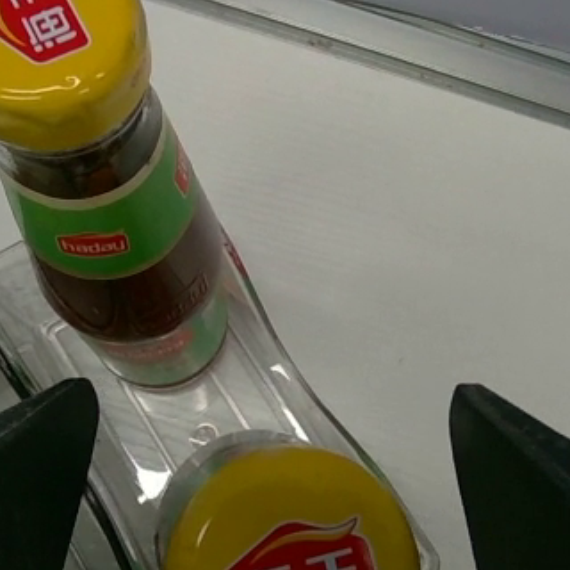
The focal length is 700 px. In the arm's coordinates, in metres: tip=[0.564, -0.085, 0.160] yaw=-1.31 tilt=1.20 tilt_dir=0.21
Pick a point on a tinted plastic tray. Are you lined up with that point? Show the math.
Tinted plastic tray: pixel (253, 387)
Where the gripper would land if lowered straight down: (245, 462)
Offset right in the image ≈ 0.003 m
Offset up in the image ≈ 0.029 m
Image right, in the arm's axes = (cos(yaw), sin(yaw)) = (cos(-1.31), sin(-1.31)) = (0.258, -0.966)
Image up, in the arm's axes = (-sin(yaw), cos(yaw)) = (0.966, 0.258)
Move = offset right × image right + offset up × image up = 0.003 × (0.258, -0.966) + 0.029 × (0.966, 0.258) = (0.029, 0.005) m
Goal = tip + move = (0.564, -0.085) + (0.029, 0.005) = (0.593, -0.080) m
Distance to move = √(0.029² + 0.005²) = 0.029 m
Lined up (within 0.02 m)? 0.029 ≥ 0.02, so no
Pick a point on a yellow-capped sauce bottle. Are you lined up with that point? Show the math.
Yellow-capped sauce bottle: pixel (34, 31)
Where the gripper would land if lowered straight down: (245, 462)
Offset right in the image ≈ -0.040 m
Offset up in the image ≈ 0.041 m
Image right, in the arm's axes = (cos(yaw), sin(yaw)) = (cos(-1.31), sin(-1.31)) = (0.258, -0.966)
Image up, in the arm's axes = (-sin(yaw), cos(yaw)) = (0.966, 0.258)
Move = offset right × image right + offset up × image up = -0.040 × (0.258, -0.966) + 0.041 × (0.966, 0.258) = (0.029, 0.049) m
Goal = tip + move = (0.564, -0.085) + (0.029, 0.049) = (0.593, -0.036) m
Distance to move = √(0.029² + 0.049²) = 0.057 m
Lined up (within 0.02 m)? 0.057 ≥ 0.02, so no
